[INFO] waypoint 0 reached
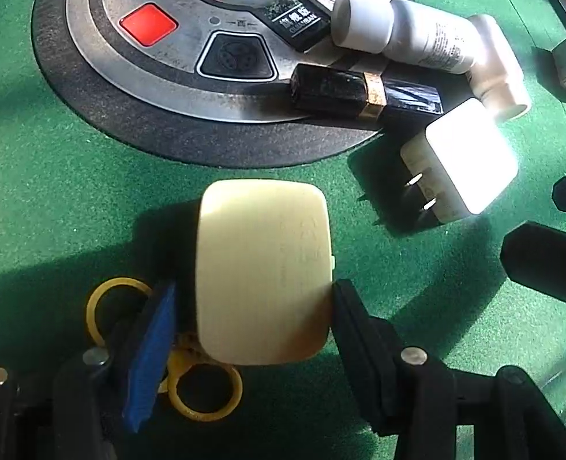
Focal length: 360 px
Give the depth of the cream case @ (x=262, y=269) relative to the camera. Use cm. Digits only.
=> 11.3
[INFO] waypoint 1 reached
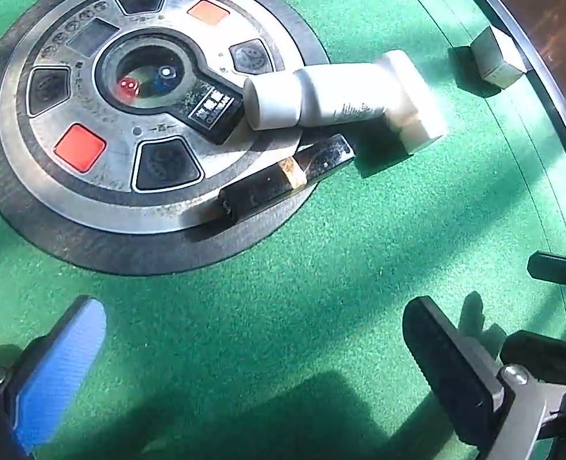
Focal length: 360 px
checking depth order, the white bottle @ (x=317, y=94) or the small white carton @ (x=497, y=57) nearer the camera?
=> white bottle
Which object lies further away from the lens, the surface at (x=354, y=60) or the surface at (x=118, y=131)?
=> surface at (x=354, y=60)
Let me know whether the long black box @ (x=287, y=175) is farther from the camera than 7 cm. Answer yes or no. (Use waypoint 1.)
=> yes
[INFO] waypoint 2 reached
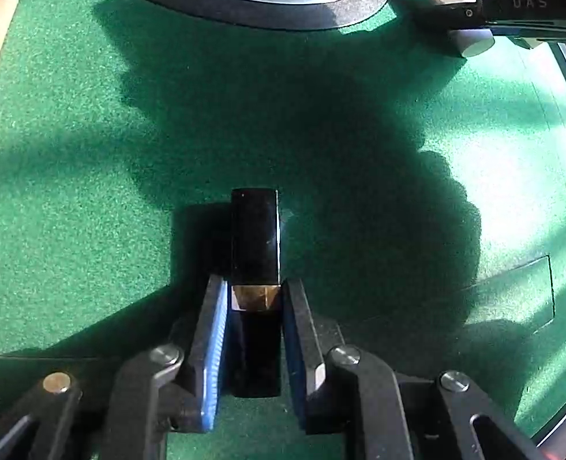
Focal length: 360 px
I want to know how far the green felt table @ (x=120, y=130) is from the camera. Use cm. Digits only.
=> 12.7
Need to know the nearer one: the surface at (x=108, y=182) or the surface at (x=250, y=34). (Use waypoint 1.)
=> surface at (x=108, y=182)
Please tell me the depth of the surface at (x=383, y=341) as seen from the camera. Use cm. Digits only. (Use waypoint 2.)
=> 15.2
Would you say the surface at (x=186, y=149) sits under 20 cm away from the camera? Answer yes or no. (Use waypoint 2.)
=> yes
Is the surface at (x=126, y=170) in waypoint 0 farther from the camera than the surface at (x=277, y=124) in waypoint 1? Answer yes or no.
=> no
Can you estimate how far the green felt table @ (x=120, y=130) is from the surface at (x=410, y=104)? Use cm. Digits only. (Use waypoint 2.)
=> 15.3
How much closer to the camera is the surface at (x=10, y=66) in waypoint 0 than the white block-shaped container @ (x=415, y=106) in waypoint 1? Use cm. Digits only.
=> 6.9
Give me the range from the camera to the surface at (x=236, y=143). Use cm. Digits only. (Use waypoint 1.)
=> 18.4
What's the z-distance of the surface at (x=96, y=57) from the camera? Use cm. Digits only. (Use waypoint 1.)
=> 17.1
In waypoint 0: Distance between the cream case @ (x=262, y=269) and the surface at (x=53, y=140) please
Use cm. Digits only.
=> 10.3
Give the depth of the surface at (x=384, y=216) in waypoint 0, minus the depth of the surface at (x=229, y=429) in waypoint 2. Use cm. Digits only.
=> 3.0
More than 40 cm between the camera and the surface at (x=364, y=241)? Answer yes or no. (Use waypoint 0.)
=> no
